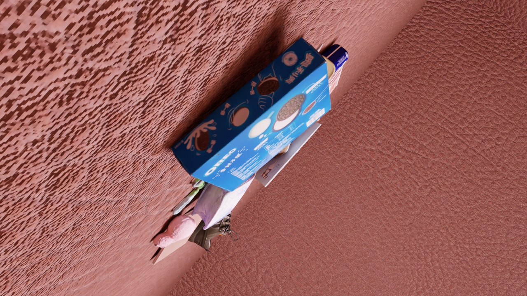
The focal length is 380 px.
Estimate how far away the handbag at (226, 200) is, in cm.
91.5
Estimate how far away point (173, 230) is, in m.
0.870
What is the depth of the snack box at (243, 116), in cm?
58.8
